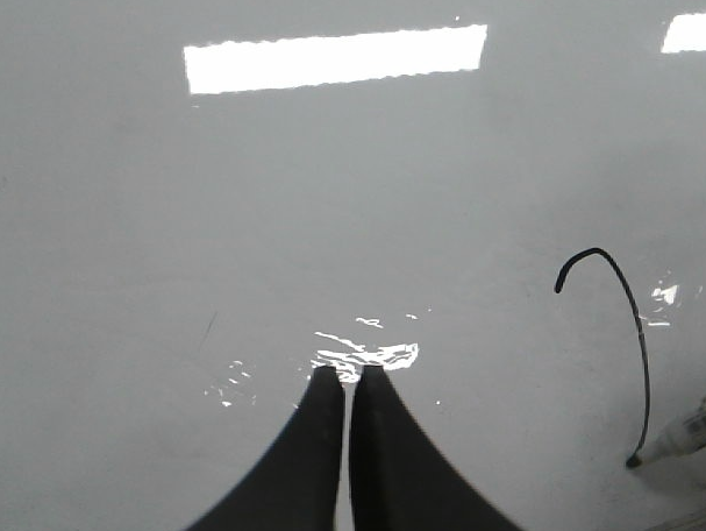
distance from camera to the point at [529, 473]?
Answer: I'd say 0.265 m.
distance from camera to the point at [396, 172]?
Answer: I'd say 0.281 m.
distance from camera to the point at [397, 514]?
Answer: I'd say 0.068 m.
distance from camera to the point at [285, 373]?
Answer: I'd say 0.247 m.
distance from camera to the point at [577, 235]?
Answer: I'd say 0.300 m.
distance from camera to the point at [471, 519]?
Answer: I'd say 0.068 m.
